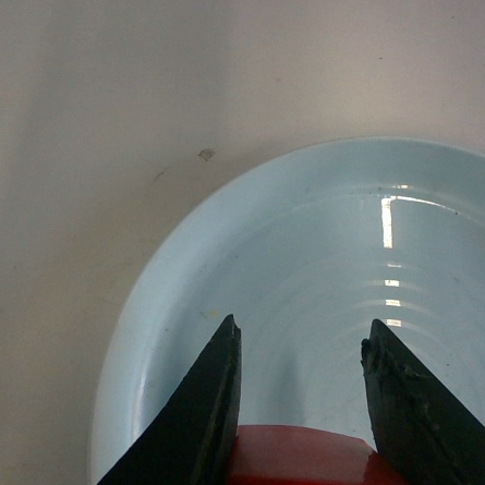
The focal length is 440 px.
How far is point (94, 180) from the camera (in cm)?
16.8
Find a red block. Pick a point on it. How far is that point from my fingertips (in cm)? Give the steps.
Where the fingertips would meet: pixel (299, 331), depth ≈ 10.1 cm
Red block: pixel (300, 459), depth ≈ 7.4 cm
Forward = object depth - fingertip depth = 7.4 - 10.1 = -2.7 cm
Right of the fingertips ≈ -0.2 cm
Down from the fingertips ≈ 1.6 cm
Straight-line distance = √(forward² + right² + down²) = √((-2.7)² + (-0.2)² + 1.6²) = 3.1 cm
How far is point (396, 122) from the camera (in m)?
0.18
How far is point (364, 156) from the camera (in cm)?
15.6
